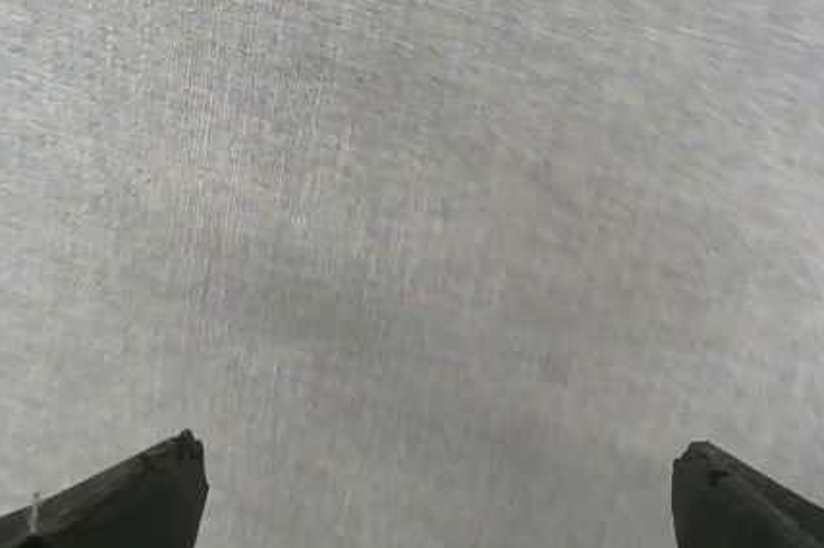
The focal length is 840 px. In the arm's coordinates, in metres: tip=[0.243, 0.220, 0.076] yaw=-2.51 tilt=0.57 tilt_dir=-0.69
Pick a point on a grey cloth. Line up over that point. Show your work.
Grey cloth: pixel (437, 188)
Where the gripper would land: (482, 344)
Offset right in the picture ≈ -0.011 m
Offset up in the picture ≈ 0.039 m
Picture right, in the arm's axes = (cos(yaw), sin(yaw)) = (cos(-2.51), sin(-2.51)) = (-0.807, -0.590)
Picture up, in the arm's axes = (-sin(yaw), cos(yaw)) = (0.590, -0.807)
Move = offset right × picture right + offset up × picture up = -0.011 × (-0.807, -0.590) + 0.039 × (0.590, -0.807) = (0.032, -0.025) m
Goal = tip + move = (0.243, 0.220) + (0.032, -0.025) = (0.275, 0.195) m
Distance to move = √(0.032² + (-0.025)²) = 0.041 m
Lined up to begin with (within 0.02 m)? 0.041 ≥ 0.02, so no
